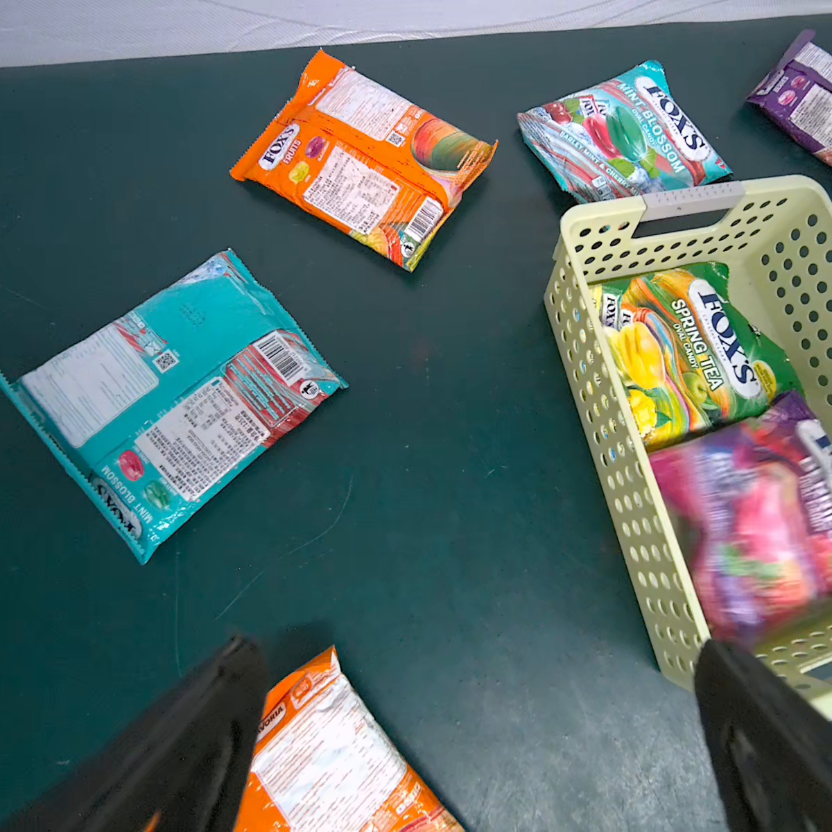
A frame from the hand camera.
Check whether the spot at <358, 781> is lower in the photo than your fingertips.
Yes.

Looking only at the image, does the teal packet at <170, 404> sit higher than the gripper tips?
Yes.

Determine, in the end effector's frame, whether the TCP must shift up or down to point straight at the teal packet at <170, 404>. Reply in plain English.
For pointing at the teal packet at <170, 404>, the required vertical shift in the tool frame is down.

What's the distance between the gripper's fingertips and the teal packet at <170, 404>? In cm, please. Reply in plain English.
The distance separating the teal packet at <170, 404> from the fingertips is 27.4 cm.

